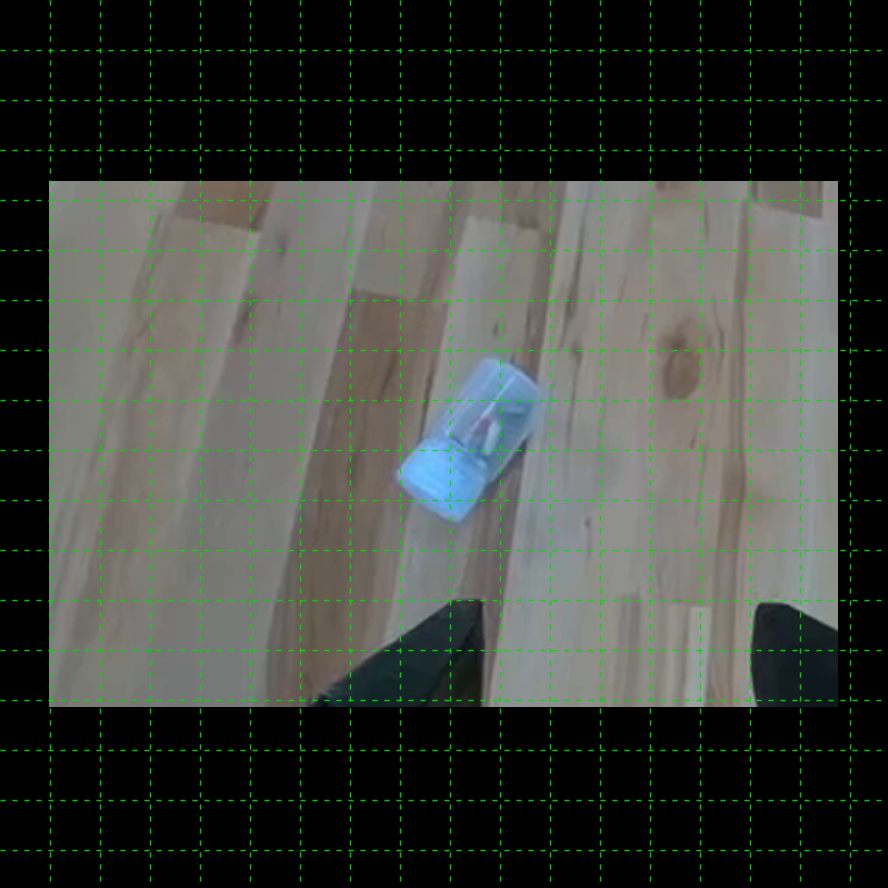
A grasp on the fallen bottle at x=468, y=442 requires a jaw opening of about 0.033 meters.
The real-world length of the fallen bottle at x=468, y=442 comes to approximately 0.067 meters.
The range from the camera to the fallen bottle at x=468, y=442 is 0.309 meters.
